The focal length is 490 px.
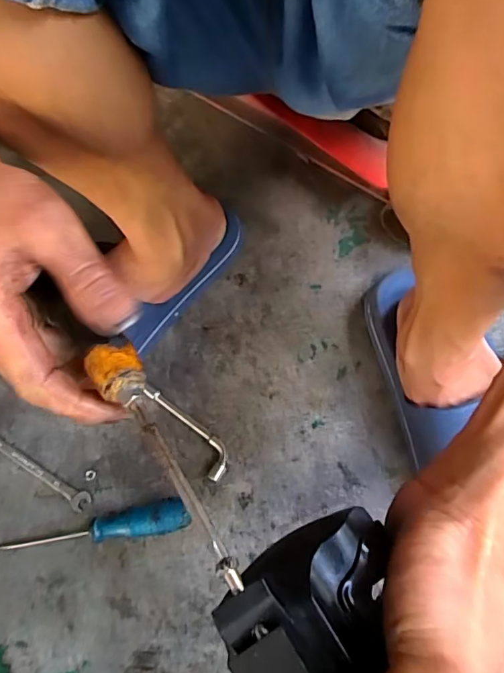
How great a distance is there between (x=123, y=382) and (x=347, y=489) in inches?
12.05

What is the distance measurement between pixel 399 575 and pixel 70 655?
39.9 centimetres

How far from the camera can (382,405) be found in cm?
47.9

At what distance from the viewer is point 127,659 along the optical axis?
0.429 meters

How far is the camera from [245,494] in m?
0.467

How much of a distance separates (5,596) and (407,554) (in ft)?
1.447

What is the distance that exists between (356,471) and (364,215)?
278 millimetres

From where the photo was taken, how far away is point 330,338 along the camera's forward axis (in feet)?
1.661

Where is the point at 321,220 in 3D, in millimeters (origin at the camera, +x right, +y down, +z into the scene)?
(79, -132, 551)

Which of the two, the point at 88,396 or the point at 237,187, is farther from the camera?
the point at 237,187

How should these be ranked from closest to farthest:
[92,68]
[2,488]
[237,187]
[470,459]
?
[470,459]
[92,68]
[2,488]
[237,187]

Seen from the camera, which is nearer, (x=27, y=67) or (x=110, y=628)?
(x=27, y=67)

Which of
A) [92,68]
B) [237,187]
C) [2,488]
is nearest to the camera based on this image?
[92,68]

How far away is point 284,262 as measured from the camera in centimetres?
54.0

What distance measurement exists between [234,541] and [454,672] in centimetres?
33.6

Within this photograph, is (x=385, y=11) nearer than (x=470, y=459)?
No

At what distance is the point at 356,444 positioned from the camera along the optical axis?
1.543ft

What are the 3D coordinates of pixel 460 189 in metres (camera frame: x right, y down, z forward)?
(0.089, -0.063, 0.208)

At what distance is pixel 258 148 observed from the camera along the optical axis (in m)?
0.600

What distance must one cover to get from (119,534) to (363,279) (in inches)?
13.84

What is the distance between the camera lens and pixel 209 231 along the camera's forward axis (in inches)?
19.08

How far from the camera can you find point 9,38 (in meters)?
0.214

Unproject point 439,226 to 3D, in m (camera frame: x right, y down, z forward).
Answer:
(0.095, -0.056, 0.246)
